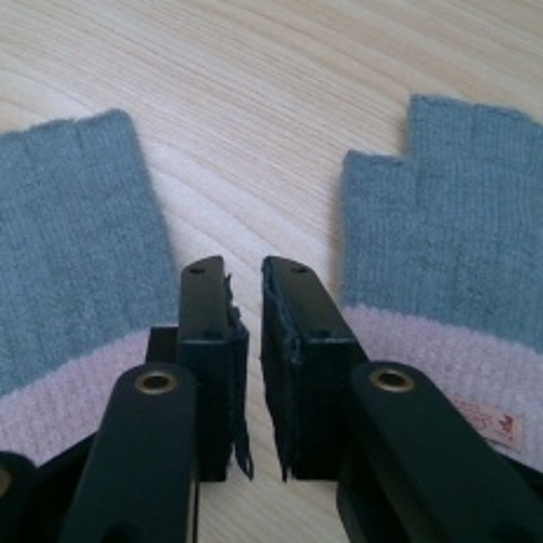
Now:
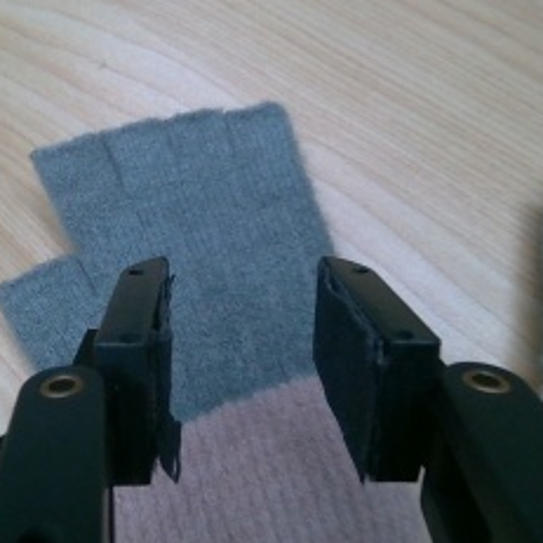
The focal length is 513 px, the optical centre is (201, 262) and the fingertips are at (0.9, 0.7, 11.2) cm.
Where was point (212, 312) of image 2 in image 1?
[59, 287]
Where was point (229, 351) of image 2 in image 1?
[74, 318]
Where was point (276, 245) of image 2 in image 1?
[117, 228]
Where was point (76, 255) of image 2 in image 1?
out of view
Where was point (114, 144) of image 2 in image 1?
out of view
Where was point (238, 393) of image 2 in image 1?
[81, 351]
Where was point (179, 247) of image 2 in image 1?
[34, 237]
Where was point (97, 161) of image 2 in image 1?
out of view
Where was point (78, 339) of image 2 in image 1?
out of view
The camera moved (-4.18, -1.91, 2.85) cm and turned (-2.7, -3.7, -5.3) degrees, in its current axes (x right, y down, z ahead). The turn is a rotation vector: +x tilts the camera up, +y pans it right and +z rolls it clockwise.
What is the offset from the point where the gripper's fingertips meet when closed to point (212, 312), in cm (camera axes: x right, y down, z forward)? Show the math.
In image 1: (59, 287)
Lens distortion: small
With the camera's turn undone = (59, 287) rotated by (2.7, 3.7, 5.3) degrees = (94, 251)
Shift in x = 94 - 212 = -118 px
Pixels from centre = 94 - 201 = -107 px
Depth = (focal length * move right - pixels from centre * move ahead) / shift = (513 * (-4.18) - (-107) * 2.85) / (-118) = (-2144.34 - (-304.95)) / (-118) = -1839.39 / (-118) = 15.6 cm
Right of the camera = (x - centre x) * depth / focal length = (212 - 201) * 15.6 / 513 = 0.3 cm
Down from the camera = (y - centre y) * depth / focal length = (312 - 262) * 15.6 / 513 = 1.5 cm
From the fingertips = (right, down, depth) - fingertips = (0.3, 1.5, 15.6) - (0.9, 0.7, 11.2) = (-0.6, 0.8, 4.4) cm
Between the fingers? no
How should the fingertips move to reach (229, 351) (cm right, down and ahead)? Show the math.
In image 1: (74, 318)
Lens distortion: small
With the camera's turn undone = (74, 318) rotated by (2.7, 3.7, 5.3) degrees = (106, 283)
Shift in x = 106 - 229 = -123 px
Pixels from centre = 106 - 201 = -95 px
Depth = (focal length * move right - pixels from centre * move ahead) / shift = (513 * (-4.18) - (-95) * 2.85) / (-123) = (-2144.34 - (-270.75)) / (-123) = -1873.59 / (-123) = 15.2 cm
Right of the camera = (x - centre x) * depth / focal length = (229 - 201) * 15.2 / 513 = 0.8 cm
Down from the camera = (y - centre y) * depth / focal length = (351 - 262) * 15.2 / 513 = 2.6 cm
From the fingertips = (right, down, depth) - fingertips = (0.8, 2.6, 15.2) - (0.9, 0.7, 11.2) = (-0.1, 1.9, 4.0) cm
Between the fingers? no
